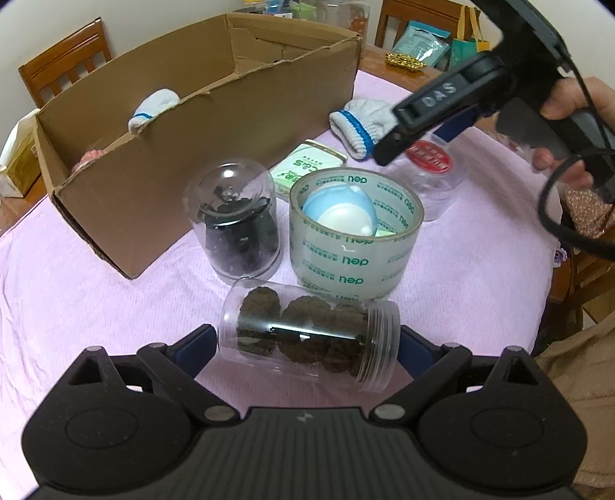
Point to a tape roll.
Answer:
[355, 235]

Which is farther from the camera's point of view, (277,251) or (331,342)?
(277,251)

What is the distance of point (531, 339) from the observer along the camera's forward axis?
6.32 inches

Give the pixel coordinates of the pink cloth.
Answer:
(75, 290)

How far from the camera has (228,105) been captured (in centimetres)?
16.9

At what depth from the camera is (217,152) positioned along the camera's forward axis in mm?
189

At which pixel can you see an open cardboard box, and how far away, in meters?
(215, 153), 0.188 meters

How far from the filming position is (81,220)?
0.130 m

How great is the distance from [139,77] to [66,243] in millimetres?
208

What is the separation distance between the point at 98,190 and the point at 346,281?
0.149 meters

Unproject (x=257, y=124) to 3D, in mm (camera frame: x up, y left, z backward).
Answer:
(94, 37, -200)

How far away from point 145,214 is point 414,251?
0.624 ft

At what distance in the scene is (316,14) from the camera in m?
0.326

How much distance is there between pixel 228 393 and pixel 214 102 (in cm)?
17.7

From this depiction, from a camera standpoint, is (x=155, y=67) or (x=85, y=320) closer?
(x=85, y=320)

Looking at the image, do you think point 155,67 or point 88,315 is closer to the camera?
point 88,315

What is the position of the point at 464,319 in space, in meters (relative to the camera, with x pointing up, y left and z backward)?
(-0.046, -0.106, -0.171)

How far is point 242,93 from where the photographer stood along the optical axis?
0.169m

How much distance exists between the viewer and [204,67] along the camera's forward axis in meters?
0.316

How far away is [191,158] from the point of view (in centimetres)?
17.5

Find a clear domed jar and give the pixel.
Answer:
(238, 223)
